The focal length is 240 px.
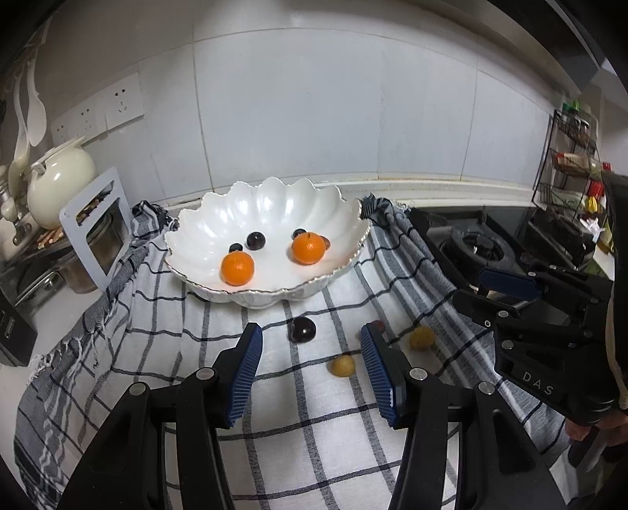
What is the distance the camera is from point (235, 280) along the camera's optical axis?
293 millimetres

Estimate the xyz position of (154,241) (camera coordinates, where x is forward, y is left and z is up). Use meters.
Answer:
(0.377, 0.289, 0.046)

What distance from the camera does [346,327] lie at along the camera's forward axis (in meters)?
0.27

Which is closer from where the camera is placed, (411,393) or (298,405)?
(411,393)

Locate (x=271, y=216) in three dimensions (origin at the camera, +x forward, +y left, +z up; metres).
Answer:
(0.420, 0.070, 0.089)

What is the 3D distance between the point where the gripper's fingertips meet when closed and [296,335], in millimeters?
119

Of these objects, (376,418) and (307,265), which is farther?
(307,265)

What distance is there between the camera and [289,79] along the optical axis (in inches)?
12.66

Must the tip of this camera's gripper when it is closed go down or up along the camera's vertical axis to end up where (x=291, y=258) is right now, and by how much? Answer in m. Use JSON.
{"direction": "up", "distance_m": 0.046}

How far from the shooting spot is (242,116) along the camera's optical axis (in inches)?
13.83

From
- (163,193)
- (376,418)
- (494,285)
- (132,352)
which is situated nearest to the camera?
(494,285)

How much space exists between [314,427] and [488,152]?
2.353 feet

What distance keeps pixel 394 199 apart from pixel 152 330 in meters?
0.52

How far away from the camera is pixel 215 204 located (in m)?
0.38

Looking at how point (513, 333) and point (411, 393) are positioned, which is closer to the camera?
point (411, 393)

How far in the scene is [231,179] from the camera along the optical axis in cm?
42.6

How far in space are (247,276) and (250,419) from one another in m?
0.17

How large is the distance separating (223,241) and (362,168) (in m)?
0.31

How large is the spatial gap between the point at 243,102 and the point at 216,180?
16.0 centimetres

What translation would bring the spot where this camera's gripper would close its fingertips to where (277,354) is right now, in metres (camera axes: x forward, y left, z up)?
(0.111, 0.035, -0.059)

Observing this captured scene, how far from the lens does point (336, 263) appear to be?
0.31 m

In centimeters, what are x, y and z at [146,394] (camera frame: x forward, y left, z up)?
(5.9, 5.6, -4.4)

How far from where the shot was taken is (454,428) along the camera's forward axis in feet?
0.54

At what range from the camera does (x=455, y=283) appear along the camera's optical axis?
0.26 meters

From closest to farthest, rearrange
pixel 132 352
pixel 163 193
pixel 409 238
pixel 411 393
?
pixel 411 393 → pixel 132 352 → pixel 409 238 → pixel 163 193

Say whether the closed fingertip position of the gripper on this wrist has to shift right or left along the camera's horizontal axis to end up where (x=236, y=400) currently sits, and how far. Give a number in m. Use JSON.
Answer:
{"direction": "left", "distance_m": 0.026}
